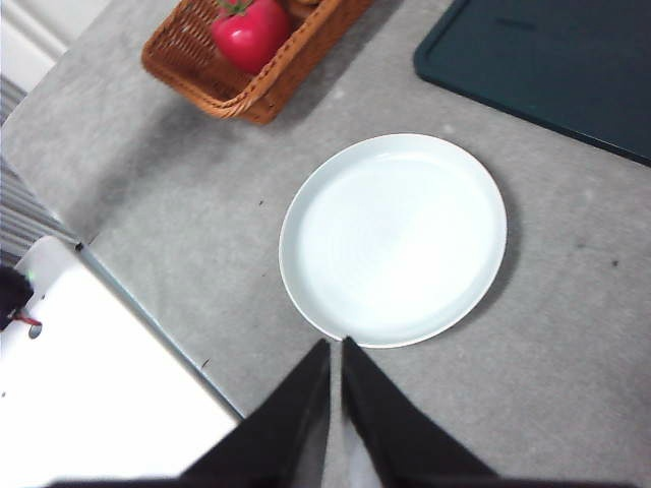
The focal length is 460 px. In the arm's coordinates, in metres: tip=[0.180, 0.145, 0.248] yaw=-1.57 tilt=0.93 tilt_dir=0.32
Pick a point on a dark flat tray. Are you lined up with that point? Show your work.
Dark flat tray: at (554, 61)
Where the gripper would land, going straight down: (465, 436)
Offset right in the picture ≈ 0.113 m
Offset up in the picture ≈ 0.286 m
Picture right, in the arm's axes = (cos(yaw), sin(yaw)) = (cos(-1.57), sin(-1.57)) = (0.001, -1.000)
Picture up, in the arm's axes = (-sin(yaw), cos(yaw)) = (1.000, 0.001)
Move = offset right * picture right + offset up * picture up = 0.113 * (0.001, -1.000) + 0.286 * (1.000, 0.001) = (0.286, -0.113) m
Goal = tip + move = (0.180, 0.145) + (0.286, -0.113) = (0.466, 0.032) m
Length of the move = sqrt(0.286^2 + (-0.113)^2) = 0.308 m
Lined up (within 0.02 m)? 0.308 >= 0.02, so no
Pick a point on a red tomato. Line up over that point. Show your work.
Red tomato: at (251, 31)
Where the gripper would land, going straight down: (465, 436)
Offset right in the picture ≈ -0.146 m
Offset up in the picture ≈ 0.367 m
Picture right, in the arm's axes = (cos(yaw), sin(yaw)) = (cos(-1.57), sin(-1.57)) = (0.001, -1.000)
Picture up, in the arm's axes = (-sin(yaw), cos(yaw)) = (1.000, 0.001)
Move = offset right * picture right + offset up * picture up = -0.146 * (0.001, -1.000) + 0.367 * (1.000, 0.001) = (0.367, 0.146) m
Goal = tip + move = (0.180, 0.145) + (0.367, 0.146) = (0.547, 0.291) m
Length of the move = sqrt(0.367^2 + 0.146^2) = 0.395 m
Already lined up (within 0.02 m)? 0.395 >= 0.02, so no
